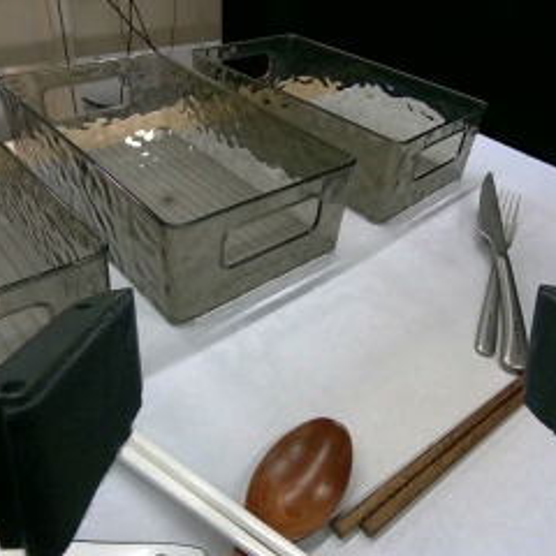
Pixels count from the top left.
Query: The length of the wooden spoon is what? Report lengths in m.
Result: It's about 0.058 m long.
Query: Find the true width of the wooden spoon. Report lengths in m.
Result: Close to 0.039 m.
